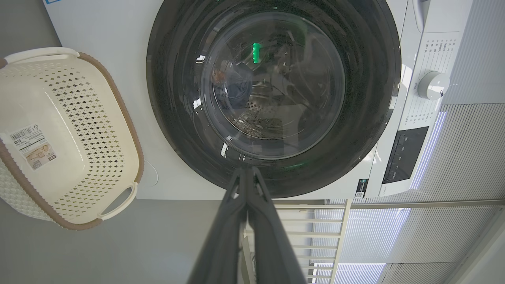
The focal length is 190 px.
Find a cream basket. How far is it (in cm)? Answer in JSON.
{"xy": [72, 163], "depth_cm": 41.2}
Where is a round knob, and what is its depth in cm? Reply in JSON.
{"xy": [435, 81], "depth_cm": 34.2}
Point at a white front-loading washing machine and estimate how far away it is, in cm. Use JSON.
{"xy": [272, 85], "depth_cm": 40.4}
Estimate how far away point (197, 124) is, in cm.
39.8
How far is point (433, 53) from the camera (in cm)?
33.1
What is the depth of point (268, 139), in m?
0.44
